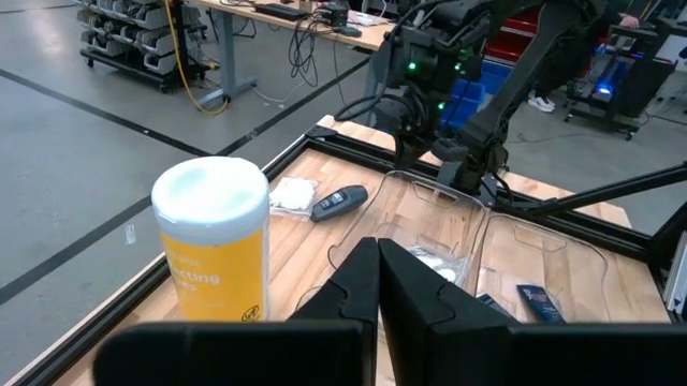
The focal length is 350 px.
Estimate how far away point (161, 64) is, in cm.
264.2
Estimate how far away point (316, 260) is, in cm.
55.1
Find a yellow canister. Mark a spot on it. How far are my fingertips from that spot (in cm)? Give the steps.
Where the fingertips would meet: pixel (378, 256), depth ≈ 11.0 cm
Yellow canister: pixel (210, 192), depth ≈ 32.3 cm
Forward = object depth − fingertip depth = 32.3 − 11.0 = 21.3 cm
Right of the fingertips ≈ -13.6 cm
Down from the fingertips ≈ -2.2 cm
Distance = √(forward² + right² + down²) = √(21.3² + (-13.6)² + (-2.2)²) = 25.4 cm
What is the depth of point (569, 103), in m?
3.773
